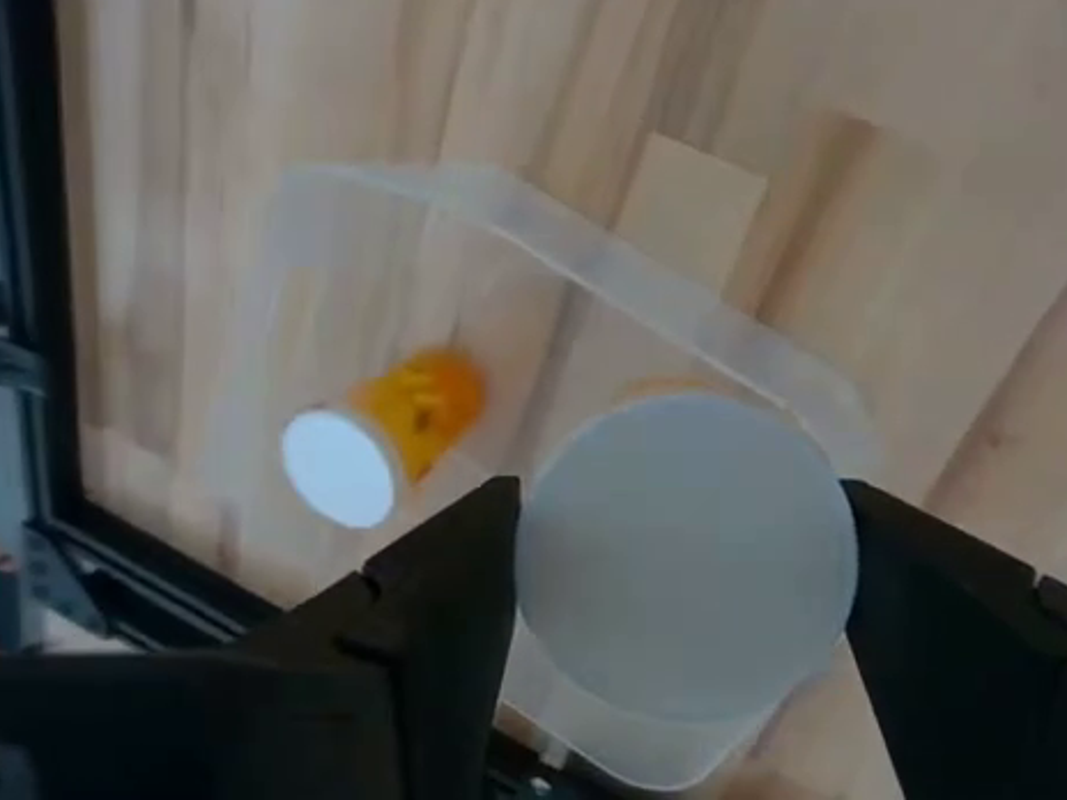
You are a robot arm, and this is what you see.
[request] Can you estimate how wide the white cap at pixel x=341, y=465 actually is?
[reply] The width of the white cap at pixel x=341, y=465 is 4.0cm.
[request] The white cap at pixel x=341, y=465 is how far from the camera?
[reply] The white cap at pixel x=341, y=465 appears at a camera distance of 23.8cm.
